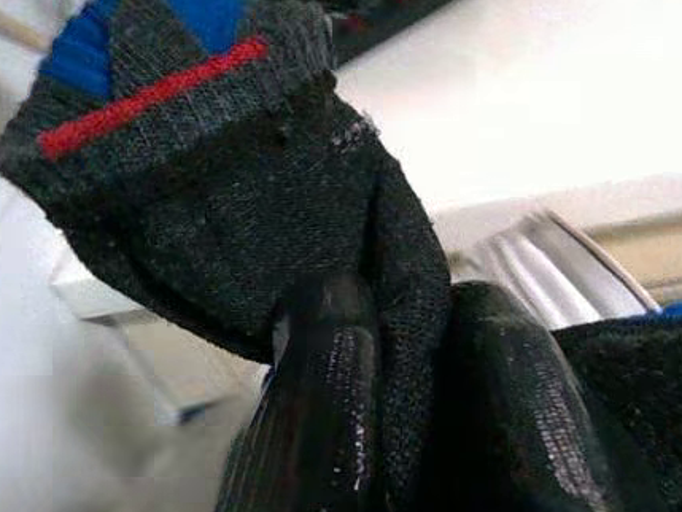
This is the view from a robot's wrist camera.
Please compare pixel (589,412) and the dark sock located at (185,89) and say which is nearer to the camera.
Answer:
pixel (589,412)
